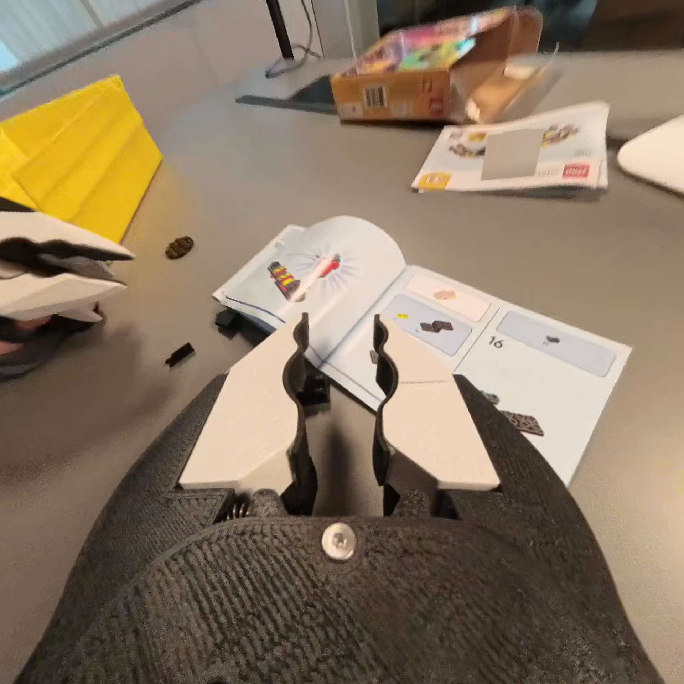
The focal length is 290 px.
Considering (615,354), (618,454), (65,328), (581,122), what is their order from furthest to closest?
(65,328), (581,122), (615,354), (618,454)

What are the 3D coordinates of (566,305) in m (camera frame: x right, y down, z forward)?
(0.132, -0.021, 0.169)

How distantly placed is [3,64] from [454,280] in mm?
3016

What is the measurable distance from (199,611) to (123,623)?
0.010 meters

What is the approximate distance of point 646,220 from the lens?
186 mm

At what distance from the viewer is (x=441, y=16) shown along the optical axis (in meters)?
2.739

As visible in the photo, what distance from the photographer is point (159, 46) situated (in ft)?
6.666

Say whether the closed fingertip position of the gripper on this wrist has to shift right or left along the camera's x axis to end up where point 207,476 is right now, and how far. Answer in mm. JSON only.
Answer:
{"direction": "left", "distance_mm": 30}

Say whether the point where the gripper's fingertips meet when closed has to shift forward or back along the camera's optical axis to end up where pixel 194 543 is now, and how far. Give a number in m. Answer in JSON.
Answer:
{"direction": "back", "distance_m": 0.103}

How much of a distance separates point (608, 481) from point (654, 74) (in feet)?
1.280

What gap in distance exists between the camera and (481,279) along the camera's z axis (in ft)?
0.635

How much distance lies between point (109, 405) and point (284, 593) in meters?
0.239

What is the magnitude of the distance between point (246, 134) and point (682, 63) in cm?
50.1

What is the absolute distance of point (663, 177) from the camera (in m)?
0.196

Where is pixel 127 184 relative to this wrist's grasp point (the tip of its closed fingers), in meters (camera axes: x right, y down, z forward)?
(-0.283, -0.195, 0.226)

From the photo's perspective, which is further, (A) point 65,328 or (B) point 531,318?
(A) point 65,328

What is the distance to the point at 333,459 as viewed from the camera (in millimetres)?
155

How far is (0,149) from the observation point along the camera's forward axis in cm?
41.7

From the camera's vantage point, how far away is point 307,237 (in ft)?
0.744

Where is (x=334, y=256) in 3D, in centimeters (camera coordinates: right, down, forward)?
(-0.5, -6.0, 20.2)

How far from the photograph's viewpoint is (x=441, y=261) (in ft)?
0.690

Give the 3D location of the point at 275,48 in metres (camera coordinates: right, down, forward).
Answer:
(-0.580, -2.547, 2.491)

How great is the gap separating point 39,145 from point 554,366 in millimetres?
717

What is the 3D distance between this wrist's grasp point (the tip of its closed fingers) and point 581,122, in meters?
0.270

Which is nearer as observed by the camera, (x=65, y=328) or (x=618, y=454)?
(x=618, y=454)

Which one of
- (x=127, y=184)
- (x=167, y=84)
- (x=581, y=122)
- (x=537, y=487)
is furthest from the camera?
(x=167, y=84)

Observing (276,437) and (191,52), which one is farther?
(191,52)
